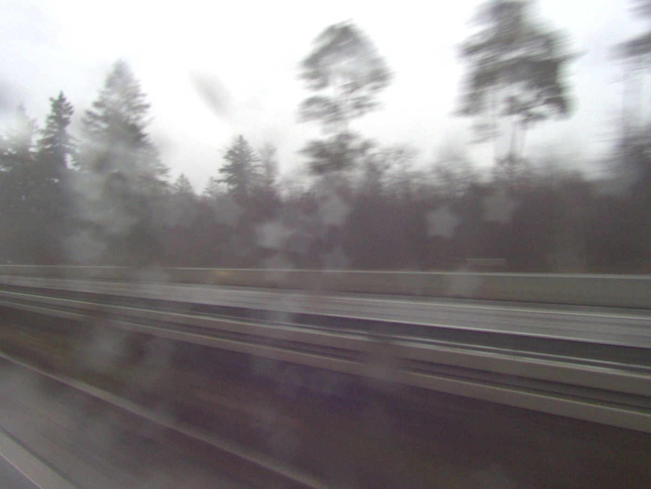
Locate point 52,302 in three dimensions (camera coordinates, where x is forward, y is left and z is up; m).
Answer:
(7.51, 4.54, -0.94)

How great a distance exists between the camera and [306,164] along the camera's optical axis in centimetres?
3836

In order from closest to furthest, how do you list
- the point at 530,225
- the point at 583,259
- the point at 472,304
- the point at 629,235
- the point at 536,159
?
the point at 583,259
the point at 472,304
the point at 629,235
the point at 530,225
the point at 536,159

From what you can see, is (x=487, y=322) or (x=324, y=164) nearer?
(x=487, y=322)

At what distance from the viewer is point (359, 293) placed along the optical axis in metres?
3.93

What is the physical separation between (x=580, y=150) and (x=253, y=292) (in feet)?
80.7

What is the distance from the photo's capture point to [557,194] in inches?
1160

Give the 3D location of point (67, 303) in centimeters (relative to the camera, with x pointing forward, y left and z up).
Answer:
(709, 405, -90)

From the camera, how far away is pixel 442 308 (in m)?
3.53

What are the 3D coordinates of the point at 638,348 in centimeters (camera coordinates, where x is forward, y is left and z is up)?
(293, -192, -62)

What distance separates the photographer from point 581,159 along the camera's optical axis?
2461cm

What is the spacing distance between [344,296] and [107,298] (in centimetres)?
577

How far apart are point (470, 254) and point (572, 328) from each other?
0.90m

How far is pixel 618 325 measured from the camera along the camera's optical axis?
300 centimetres

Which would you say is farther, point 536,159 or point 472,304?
point 536,159

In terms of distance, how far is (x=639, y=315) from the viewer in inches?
111

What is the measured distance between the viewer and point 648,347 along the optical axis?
3.08 m

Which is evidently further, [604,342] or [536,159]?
[536,159]

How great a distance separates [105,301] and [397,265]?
5525 mm

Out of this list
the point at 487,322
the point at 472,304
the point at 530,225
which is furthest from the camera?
the point at 530,225

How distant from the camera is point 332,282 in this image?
4123 mm

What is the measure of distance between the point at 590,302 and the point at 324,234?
215 centimetres

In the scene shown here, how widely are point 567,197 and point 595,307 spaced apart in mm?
25164
